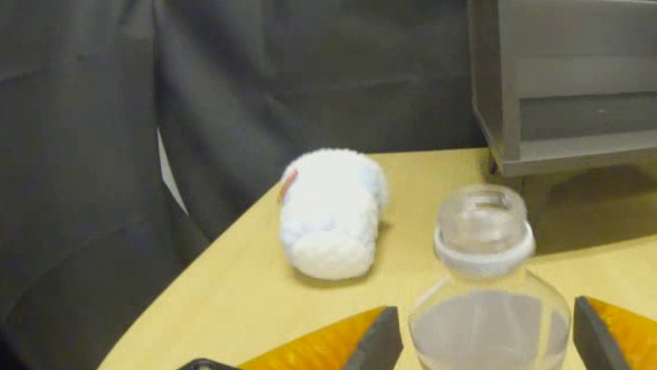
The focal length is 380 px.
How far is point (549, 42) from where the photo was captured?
0.46 meters

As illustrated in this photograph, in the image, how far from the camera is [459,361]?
120 mm

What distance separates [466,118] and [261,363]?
0.73 metres

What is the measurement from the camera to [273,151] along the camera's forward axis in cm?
88.5

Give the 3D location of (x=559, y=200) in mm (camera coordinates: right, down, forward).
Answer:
(316, 34, 447)

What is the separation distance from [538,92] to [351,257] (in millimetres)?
406

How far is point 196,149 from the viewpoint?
914 millimetres

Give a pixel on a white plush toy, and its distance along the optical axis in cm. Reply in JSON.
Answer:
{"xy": [333, 213], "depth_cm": 42.2}

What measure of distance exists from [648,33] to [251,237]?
0.74m

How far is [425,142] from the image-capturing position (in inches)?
31.11

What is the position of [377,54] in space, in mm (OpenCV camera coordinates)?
(90, -306, 731)

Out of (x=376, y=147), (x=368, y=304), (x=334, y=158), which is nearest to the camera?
(x=368, y=304)

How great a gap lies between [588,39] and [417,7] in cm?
36.2

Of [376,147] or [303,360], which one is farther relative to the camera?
[376,147]

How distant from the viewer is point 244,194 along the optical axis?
0.94 metres

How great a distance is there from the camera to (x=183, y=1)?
78.0 cm

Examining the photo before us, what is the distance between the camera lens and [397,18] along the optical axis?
68.6 cm

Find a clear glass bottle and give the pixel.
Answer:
(490, 353)

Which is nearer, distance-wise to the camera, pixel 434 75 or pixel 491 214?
pixel 491 214
